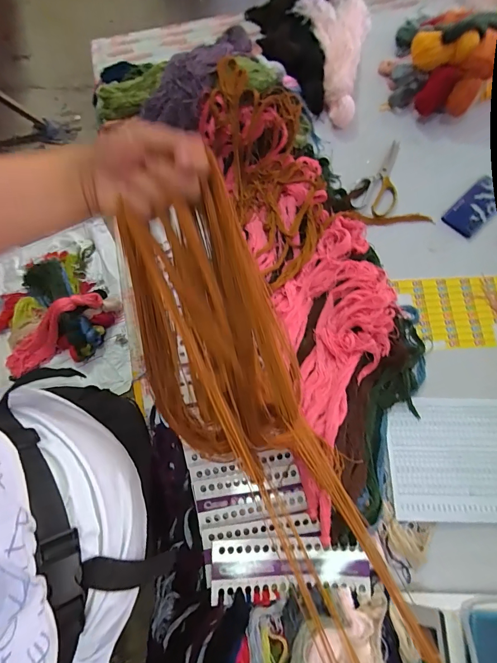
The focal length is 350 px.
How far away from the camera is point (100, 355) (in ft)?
4.371

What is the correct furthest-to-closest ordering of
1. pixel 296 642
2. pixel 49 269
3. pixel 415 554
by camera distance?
pixel 49 269
pixel 415 554
pixel 296 642

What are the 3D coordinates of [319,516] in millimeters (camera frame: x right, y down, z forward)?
(109, 285, 538)

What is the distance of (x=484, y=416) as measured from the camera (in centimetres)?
64.8

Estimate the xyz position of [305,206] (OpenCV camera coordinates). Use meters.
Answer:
(0.123, -0.268, 0.751)

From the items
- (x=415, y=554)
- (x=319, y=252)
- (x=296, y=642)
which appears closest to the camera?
(x=296, y=642)

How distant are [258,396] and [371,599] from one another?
38.0cm

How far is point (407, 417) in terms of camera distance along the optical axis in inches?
25.69

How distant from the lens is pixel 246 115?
2.427 ft

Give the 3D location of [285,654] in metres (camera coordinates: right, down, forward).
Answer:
(0.052, 0.456, 0.493)

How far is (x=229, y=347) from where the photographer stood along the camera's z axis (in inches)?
14.04

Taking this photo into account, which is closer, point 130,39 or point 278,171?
point 278,171

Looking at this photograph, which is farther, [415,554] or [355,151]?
[355,151]

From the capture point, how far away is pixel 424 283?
0.732 m

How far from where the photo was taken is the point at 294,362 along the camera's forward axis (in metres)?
0.382

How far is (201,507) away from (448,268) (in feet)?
2.263

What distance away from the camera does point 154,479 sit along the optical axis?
0.634 metres

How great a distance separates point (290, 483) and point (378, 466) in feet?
0.562

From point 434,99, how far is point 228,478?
932 millimetres

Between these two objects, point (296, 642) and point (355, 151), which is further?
point (355, 151)

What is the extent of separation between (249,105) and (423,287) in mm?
527

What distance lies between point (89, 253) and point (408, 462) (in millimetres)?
1348

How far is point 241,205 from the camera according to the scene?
77.8 centimetres
